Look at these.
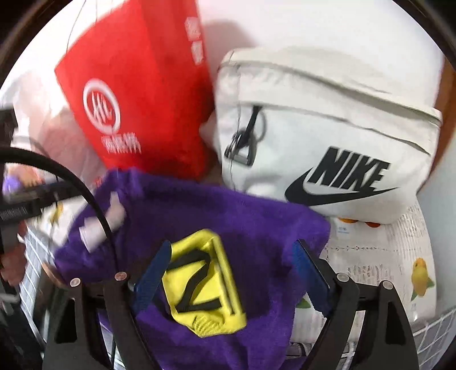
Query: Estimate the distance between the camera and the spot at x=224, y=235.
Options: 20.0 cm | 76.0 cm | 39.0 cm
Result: 20.0 cm
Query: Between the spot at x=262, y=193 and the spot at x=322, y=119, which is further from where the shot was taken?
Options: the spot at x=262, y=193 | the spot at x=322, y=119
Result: the spot at x=262, y=193
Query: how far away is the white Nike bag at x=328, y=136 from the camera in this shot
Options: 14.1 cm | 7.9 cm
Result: 14.1 cm
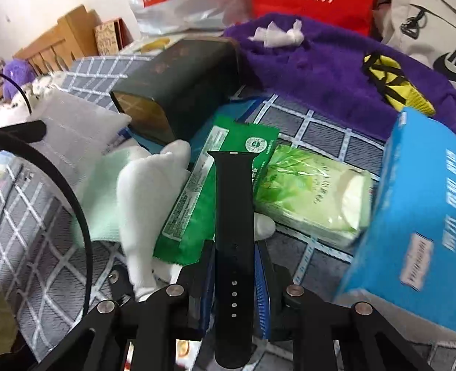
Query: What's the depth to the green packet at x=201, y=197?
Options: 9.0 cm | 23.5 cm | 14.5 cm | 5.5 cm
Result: 14.5 cm
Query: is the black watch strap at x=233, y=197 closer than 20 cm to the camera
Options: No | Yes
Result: Yes
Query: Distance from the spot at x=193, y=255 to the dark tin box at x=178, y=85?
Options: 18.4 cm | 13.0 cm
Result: 13.0 cm
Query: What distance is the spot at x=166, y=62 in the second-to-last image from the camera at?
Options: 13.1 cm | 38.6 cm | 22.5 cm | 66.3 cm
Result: 13.1 cm
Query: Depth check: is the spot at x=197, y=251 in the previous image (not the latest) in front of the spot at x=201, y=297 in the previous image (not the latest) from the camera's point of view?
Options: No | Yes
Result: No
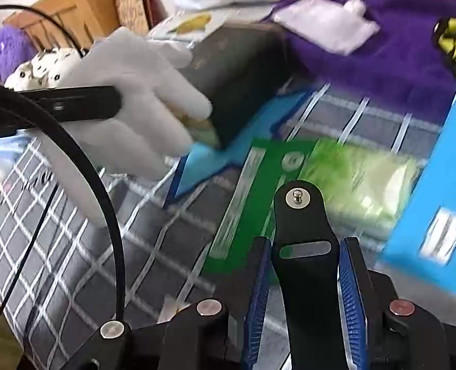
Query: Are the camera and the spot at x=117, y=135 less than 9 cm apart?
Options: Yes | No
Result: No
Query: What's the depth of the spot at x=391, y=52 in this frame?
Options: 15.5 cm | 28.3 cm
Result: 28.3 cm
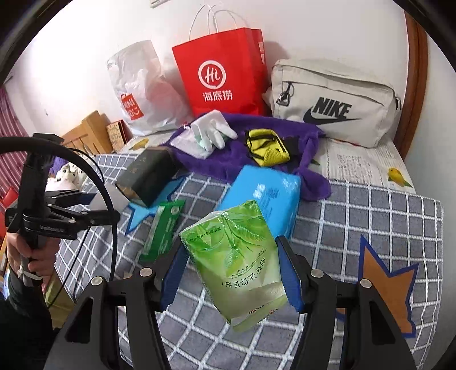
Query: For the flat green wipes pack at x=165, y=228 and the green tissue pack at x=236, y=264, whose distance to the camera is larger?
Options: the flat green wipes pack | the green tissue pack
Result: the flat green wipes pack
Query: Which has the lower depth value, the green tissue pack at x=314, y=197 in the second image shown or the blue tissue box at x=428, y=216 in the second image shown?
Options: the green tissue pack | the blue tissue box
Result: the blue tissue box
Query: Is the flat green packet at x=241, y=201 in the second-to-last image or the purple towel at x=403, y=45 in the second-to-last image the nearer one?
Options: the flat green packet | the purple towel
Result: the flat green packet
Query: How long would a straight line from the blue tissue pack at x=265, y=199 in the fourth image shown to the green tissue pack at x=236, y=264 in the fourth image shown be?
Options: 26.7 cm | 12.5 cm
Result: 12.5 cm
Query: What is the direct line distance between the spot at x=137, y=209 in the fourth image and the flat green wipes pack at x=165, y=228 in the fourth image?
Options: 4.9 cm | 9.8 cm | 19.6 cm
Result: 9.8 cm
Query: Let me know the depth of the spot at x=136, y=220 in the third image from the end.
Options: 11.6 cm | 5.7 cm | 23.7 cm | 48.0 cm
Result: 11.6 cm
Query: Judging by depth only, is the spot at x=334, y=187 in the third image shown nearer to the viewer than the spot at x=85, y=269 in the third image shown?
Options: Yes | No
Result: Yes
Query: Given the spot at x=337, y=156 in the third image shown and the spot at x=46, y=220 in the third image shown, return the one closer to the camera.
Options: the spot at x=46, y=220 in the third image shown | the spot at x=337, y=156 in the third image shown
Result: the spot at x=337, y=156 in the third image shown
